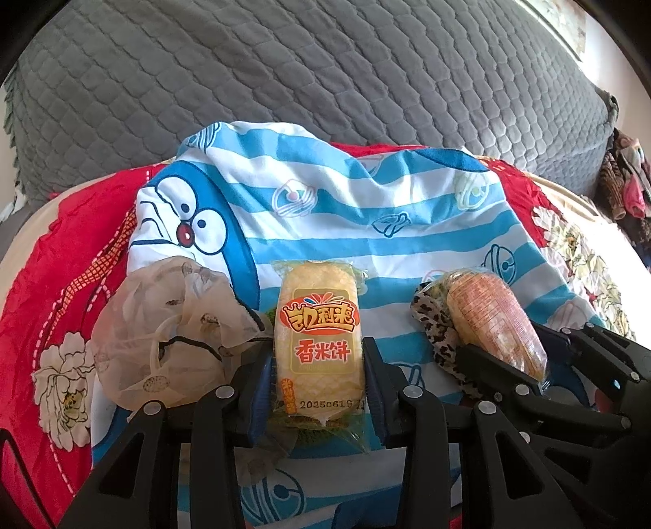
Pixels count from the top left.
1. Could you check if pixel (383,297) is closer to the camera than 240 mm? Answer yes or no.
Yes
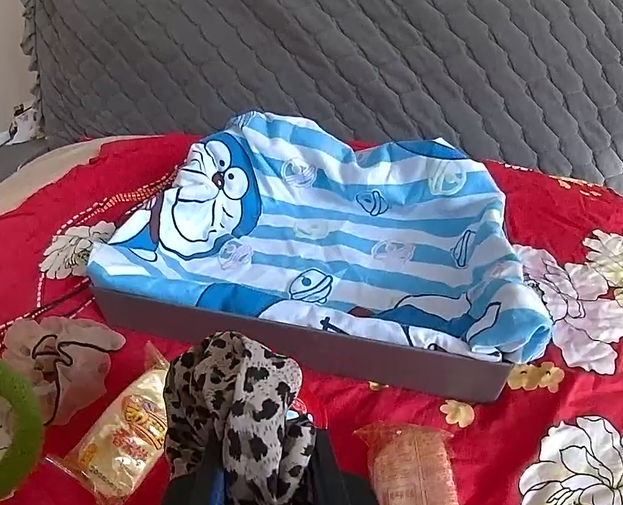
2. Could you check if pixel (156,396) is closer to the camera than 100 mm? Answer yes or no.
No
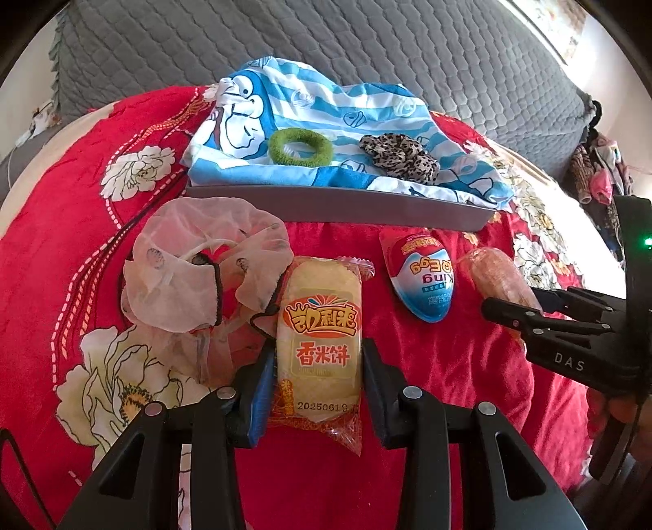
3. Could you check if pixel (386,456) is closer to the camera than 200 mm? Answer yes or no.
Yes
